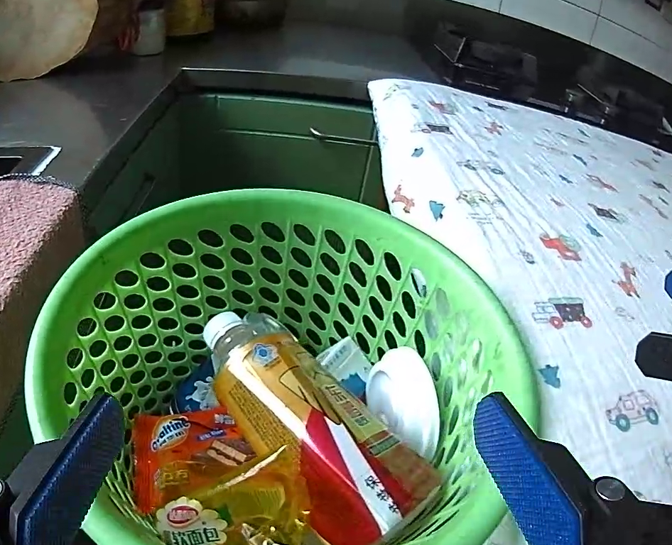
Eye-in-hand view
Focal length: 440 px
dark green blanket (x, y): not in this picture
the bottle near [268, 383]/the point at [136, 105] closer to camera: bottle near [268, 383]
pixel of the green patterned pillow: can't see any green patterned pillow
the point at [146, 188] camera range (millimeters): 522
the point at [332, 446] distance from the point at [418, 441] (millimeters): 73
